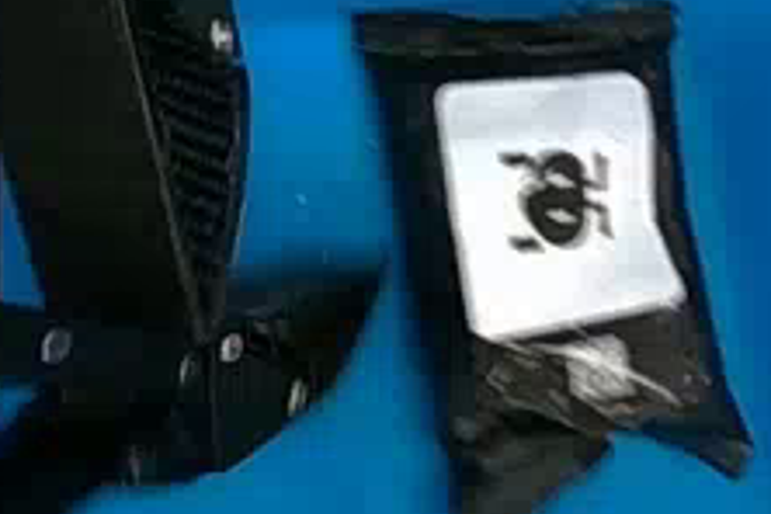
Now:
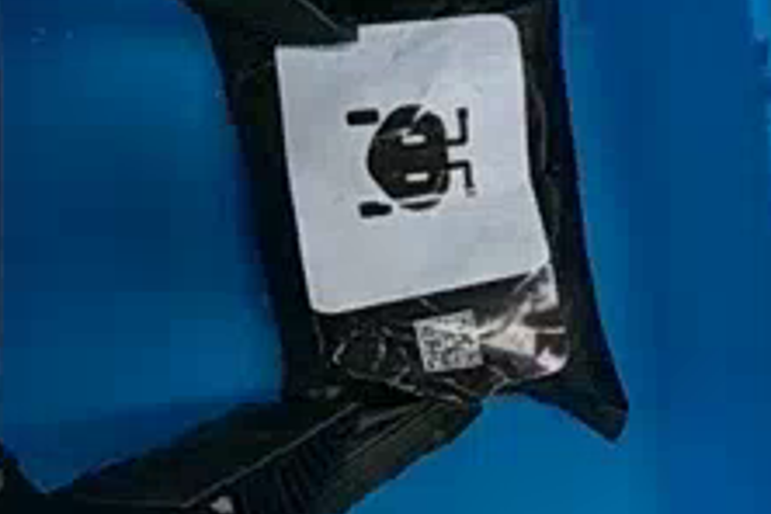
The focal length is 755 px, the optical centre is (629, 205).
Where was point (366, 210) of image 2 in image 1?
[518, 244]
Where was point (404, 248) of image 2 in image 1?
[552, 281]
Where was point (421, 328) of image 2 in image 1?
[569, 354]
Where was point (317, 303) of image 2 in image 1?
[476, 327]
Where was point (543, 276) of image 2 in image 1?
[674, 310]
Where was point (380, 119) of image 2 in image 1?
[527, 162]
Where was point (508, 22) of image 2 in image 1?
[634, 81]
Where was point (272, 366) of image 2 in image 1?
[418, 394]
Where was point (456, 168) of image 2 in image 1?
[596, 209]
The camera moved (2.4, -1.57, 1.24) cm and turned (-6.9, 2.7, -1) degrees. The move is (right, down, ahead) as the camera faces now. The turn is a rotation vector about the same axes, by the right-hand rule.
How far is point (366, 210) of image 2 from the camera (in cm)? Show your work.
In image 1: (518, 244)
Lens distortion: small
Without the rotation = (518, 244) rotated by (6.9, -2.7, 1) degrees = (481, 151)
Disparity in x = 481 - 366 = 115 px
Pixels from centre = 481 - 629 = -148 px
Depth = (focal length * move right - pixels from centre * move ahead) / disparity = (755 * 2.4 - (-148) * 1.24) / 115 = (1812 - (-183.52)) / 115 = 1995.52 / 115 = 17.4 cm
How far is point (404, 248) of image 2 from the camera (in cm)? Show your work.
In image 1: (552, 281)
Lens distortion: small
Without the rotation = (552, 281) rotated by (6.9, -2.7, 1) degrees = (516, 188)
Disparity in x = 516 - 404 = 112 px
Pixels from centre = 516 - 629 = -113 px
Depth = (focal length * move right - pixels from centre * move ahead) / disparity = (755 * 2.4 - (-113) * 1.24) / 112 = (1812 - (-140.12)) / 112 = 1952.12 / 112 = 17.4 cm
